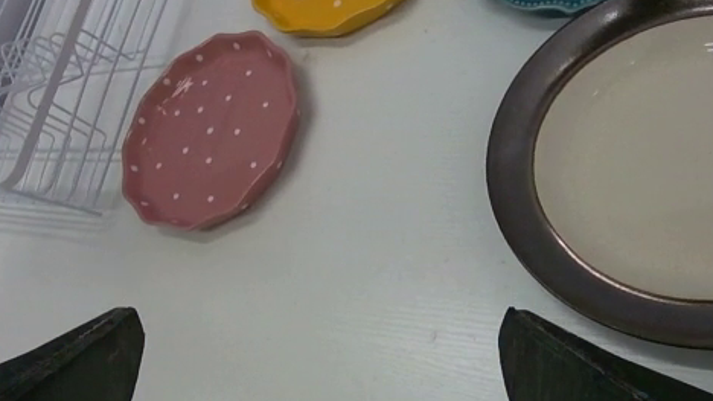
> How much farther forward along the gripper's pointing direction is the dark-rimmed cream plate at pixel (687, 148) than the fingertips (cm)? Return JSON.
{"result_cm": 18.1}
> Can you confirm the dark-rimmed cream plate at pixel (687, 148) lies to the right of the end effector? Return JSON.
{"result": true}
